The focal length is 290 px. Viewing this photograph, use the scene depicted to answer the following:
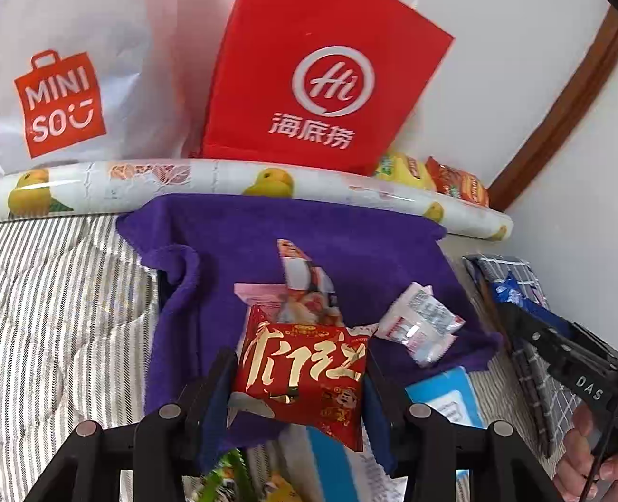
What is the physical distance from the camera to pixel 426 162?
543mm

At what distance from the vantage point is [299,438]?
0.143m

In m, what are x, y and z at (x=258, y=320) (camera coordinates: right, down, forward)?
(-0.021, 0.029, 0.117)

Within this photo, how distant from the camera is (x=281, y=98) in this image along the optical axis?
0.879ft

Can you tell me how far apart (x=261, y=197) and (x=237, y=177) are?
0.032 meters

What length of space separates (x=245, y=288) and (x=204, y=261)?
0.052 meters

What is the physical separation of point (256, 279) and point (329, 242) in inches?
4.11

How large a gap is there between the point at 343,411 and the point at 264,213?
227mm

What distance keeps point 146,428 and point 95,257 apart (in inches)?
8.64

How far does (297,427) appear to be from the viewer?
148 millimetres

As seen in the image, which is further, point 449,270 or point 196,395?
point 449,270

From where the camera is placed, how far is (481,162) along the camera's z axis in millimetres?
578

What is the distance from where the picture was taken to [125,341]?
0.181 m

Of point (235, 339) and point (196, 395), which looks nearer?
point (196, 395)

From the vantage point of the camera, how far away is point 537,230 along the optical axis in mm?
561

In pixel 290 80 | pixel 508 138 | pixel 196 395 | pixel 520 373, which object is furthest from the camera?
pixel 508 138

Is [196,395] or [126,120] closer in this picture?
[196,395]

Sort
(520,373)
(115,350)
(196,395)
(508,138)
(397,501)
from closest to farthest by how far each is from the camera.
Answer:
(196,395)
(397,501)
(115,350)
(520,373)
(508,138)

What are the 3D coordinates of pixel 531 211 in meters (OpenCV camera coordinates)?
(0.561, -0.116, 0.575)

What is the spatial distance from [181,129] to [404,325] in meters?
0.309

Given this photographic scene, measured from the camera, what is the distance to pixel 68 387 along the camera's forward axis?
0.138 meters

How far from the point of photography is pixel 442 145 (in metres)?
0.516

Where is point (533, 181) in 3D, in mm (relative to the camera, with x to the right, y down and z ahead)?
(568, -193, 563)
